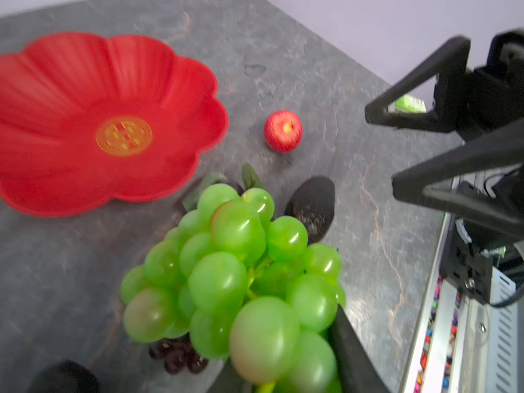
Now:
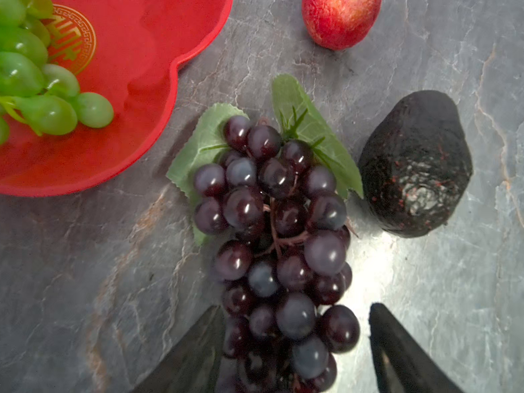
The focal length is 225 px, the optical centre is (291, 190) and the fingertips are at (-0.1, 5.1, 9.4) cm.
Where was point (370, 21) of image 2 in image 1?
[296, 142]
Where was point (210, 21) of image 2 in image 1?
[216, 132]
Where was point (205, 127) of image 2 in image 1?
[206, 183]
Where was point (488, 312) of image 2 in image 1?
[361, 304]
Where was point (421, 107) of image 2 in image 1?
[313, 183]
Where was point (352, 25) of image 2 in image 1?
[286, 143]
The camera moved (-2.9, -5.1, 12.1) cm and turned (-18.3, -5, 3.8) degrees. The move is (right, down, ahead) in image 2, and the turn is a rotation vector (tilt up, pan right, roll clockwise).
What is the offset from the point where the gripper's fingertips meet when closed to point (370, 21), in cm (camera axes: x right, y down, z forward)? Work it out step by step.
In image 1: (296, 142)
Lens distortion: small
With the camera's turn undone = (296, 142) rotated by (18.3, 5, -3.8) degrees = (312, 57)
Shift in x = 312 - 370 = -58 px
Pixels from centre = 312 - 291 = 21 px
Depth = (focal length * move right - pixels from centre * move ahead) / shift = (225 * (-2.9) - 21 * 12.1) / (-58) = (-652.5 - 254.1) / (-58) = -906.6 / (-58) = 15.6 cm
Right of the camera: about 5.5 cm
Down from the camera: about -11.0 cm
From the fingertips = (right, down, depth) - fingertips = (5.5, -11.0, 15.6) - (-0.1, 5.1, 9.4) = (5.6, -16.1, 6.2) cm
Is that point where the fingertips would close? no
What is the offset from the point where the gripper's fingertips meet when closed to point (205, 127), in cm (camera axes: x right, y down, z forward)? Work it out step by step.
In image 1: (206, 183)
Lens distortion: small
With the camera's turn undone = (206, 183) rotated by (18.3, 5, -3.8) degrees = (221, 114)
Shift in x = 221 - 205 = 16 px
Pixels from centre = 221 - 291 = -70 px
Depth = (focal length * move right - pixels from centre * move ahead) / shift = (225 * (-2.9) - (-70) * 12.1) / 16 = (-652.5 - (-847)) / 16 = 194.5 / 16 = 12.2 cm
Right of the camera: about -4.7 cm
Down from the camera: about -3.2 cm
From the fingertips = (right, down, depth) - fingertips = (-4.7, -3.2, 12.2) - (-0.1, 5.1, 9.4) = (-4.6, -8.3, 2.8) cm
Is that point where the fingertips would close? no
